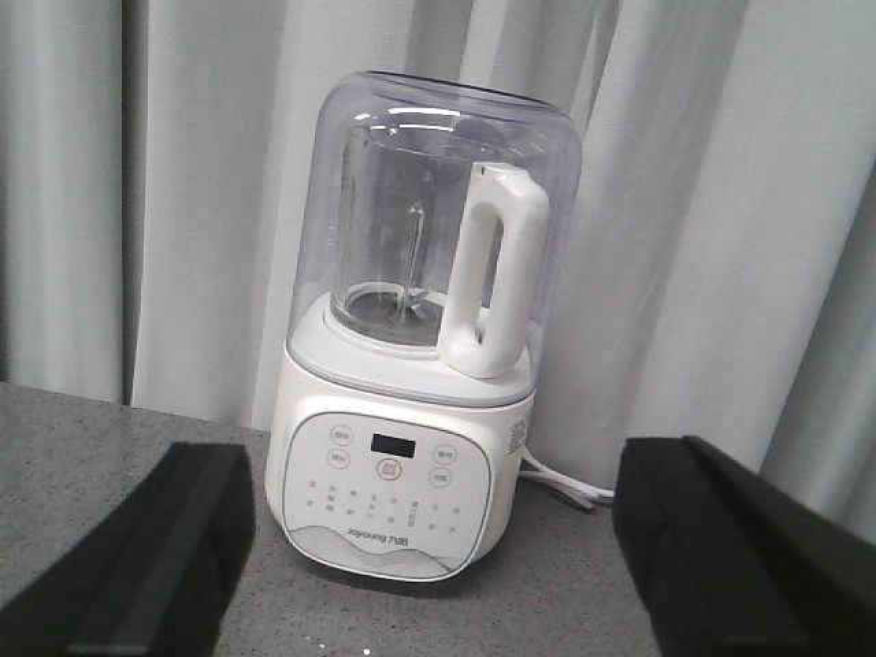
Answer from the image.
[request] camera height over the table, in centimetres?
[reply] It's 39.2 centimetres up.
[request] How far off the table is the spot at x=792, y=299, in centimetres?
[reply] It's 22.9 centimetres up.
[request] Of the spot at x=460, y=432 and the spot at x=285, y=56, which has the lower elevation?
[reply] It's the spot at x=460, y=432.
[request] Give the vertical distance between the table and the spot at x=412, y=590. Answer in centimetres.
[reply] It's 0.0 centimetres up.
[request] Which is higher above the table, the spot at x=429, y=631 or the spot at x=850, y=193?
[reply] The spot at x=850, y=193 is higher.
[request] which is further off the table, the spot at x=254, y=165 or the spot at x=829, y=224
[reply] It's the spot at x=829, y=224.
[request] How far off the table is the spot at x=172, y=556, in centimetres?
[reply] It's 33.1 centimetres up.
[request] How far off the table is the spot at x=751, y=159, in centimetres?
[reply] Its height is 34.2 centimetres.
